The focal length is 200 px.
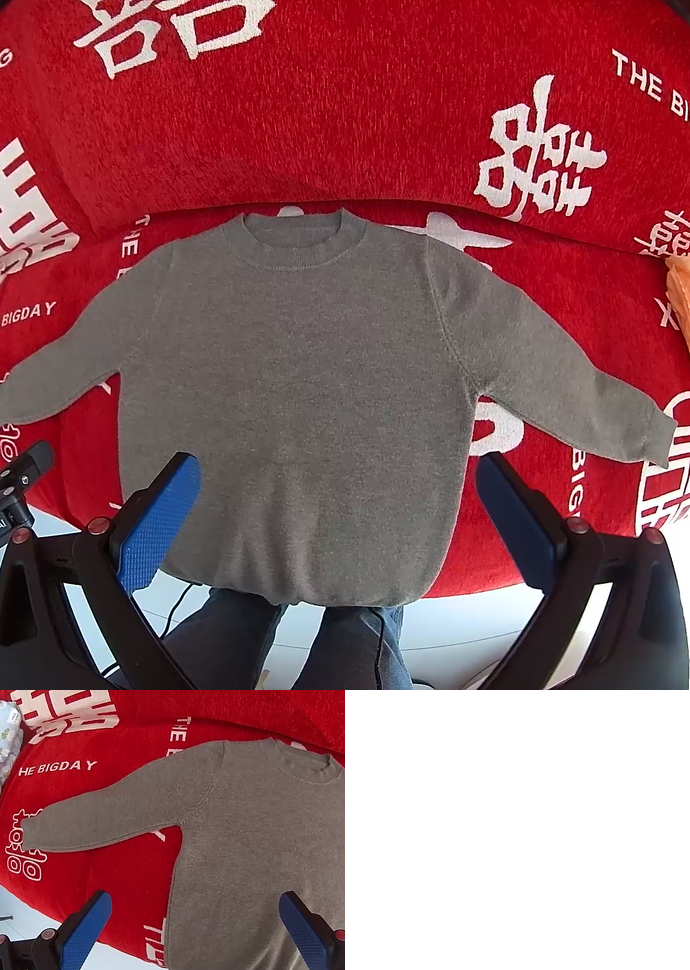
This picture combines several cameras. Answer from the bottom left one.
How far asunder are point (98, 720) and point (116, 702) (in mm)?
107

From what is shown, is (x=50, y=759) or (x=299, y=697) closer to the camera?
(x=299, y=697)

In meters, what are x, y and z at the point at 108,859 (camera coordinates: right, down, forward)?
(-0.126, 0.056, 0.373)

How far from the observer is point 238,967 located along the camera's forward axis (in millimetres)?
273

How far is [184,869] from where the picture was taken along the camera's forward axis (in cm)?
31.7

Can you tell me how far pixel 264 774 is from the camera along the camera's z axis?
1.101ft

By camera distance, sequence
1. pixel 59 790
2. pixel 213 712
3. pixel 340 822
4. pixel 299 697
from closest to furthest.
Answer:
pixel 299 697
pixel 340 822
pixel 213 712
pixel 59 790

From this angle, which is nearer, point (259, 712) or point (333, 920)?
point (333, 920)

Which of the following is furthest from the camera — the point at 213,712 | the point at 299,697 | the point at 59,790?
the point at 59,790

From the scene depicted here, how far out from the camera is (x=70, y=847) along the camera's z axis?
388mm

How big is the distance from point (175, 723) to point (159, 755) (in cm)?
9.9

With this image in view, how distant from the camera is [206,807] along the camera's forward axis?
33.7 centimetres

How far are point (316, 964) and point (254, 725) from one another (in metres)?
0.42

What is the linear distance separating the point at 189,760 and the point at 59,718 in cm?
40.5

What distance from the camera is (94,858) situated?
0.39 metres

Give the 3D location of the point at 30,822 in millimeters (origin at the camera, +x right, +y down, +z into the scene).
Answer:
(-358, -19, 412)

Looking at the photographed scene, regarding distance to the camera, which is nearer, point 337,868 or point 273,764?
point 337,868

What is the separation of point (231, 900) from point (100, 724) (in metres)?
0.53

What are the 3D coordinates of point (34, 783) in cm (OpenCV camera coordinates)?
(-38.9, -12.9, 45.0)

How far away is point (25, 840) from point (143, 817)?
33.1 centimetres

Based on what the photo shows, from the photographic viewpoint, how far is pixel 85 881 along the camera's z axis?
15.13 inches

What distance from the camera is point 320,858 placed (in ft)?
0.90

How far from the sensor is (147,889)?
33.5 centimetres
